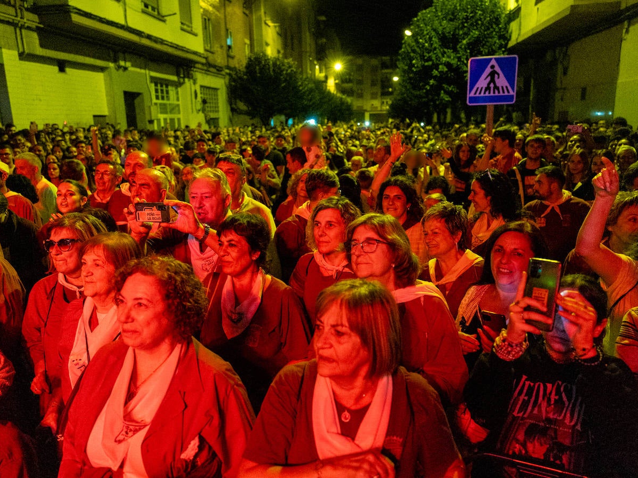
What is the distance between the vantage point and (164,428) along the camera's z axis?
2071mm

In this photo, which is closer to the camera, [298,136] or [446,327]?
[446,327]

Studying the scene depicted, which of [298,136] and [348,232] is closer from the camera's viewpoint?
[348,232]

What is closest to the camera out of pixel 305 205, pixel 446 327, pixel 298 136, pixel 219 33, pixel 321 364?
pixel 321 364

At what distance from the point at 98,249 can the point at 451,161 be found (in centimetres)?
618

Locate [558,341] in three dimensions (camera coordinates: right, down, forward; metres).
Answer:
(1.01, 0.43, 2.09)

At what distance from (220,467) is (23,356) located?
2.28 m

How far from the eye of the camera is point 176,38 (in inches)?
855

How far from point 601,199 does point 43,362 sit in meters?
3.49

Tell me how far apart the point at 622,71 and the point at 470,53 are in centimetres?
1030

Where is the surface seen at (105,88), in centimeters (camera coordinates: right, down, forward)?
(-772, -545, 1728)

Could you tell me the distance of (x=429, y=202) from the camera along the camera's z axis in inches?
203

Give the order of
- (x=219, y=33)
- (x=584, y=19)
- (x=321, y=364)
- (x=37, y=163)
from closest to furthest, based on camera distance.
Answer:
1. (x=321, y=364)
2. (x=37, y=163)
3. (x=584, y=19)
4. (x=219, y=33)

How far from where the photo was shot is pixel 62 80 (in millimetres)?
14586

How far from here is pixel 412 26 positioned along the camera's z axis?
90.2ft

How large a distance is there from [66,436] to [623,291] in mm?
3209

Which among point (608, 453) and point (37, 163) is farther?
point (37, 163)

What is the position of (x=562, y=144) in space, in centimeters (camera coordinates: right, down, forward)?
(548, -214, 1115)

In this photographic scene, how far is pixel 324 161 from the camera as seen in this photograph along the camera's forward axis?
7218 mm

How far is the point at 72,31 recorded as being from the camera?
48.0 feet

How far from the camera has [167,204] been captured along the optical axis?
338 cm

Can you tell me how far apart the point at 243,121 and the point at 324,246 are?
3092 cm

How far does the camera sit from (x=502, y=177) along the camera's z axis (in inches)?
175
